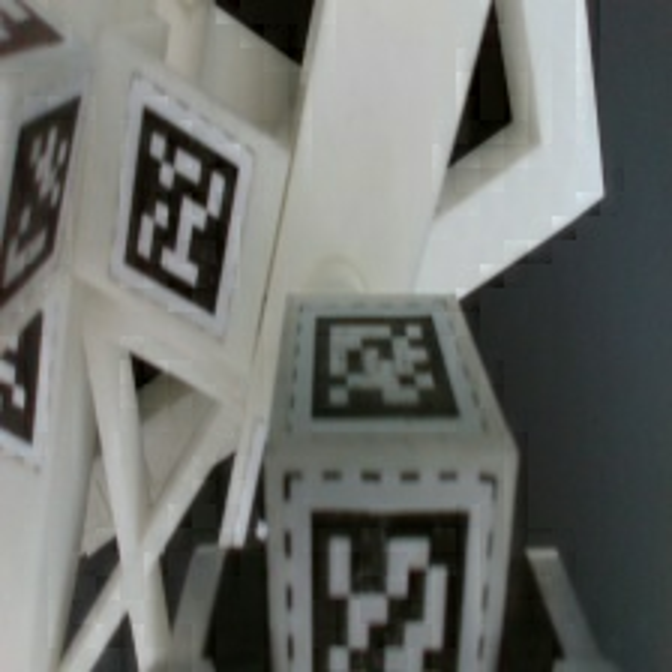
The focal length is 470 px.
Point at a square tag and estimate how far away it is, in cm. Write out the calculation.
Pixel: (184, 184)
Edge pixels: (125, 201), (241, 213)
Apparent size = sqrt((241 - 125)^2 + (213 - 201)^2) = 117 px
Physical size: about 2.5 cm
Distance from the camera = focal length * physical size / apparent size = 470 * 2.5 / 117 = 10.0 cm
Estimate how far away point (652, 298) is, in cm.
21.7
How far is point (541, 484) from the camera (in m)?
0.234
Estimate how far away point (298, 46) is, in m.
0.189
